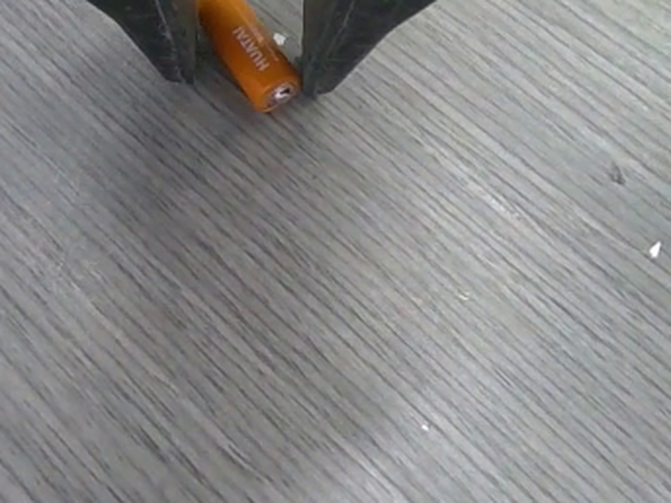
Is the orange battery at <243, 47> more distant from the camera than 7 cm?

yep

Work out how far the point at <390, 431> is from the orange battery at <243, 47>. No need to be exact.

7 cm

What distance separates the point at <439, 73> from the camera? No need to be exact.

15 cm

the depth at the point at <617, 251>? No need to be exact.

14 cm

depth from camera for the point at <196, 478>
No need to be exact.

12 cm

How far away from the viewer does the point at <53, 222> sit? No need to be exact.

13 cm

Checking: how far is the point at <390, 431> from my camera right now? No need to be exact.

13 cm

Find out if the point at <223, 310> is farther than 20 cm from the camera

nope

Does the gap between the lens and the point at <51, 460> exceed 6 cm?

yep

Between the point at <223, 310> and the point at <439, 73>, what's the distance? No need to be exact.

6 cm

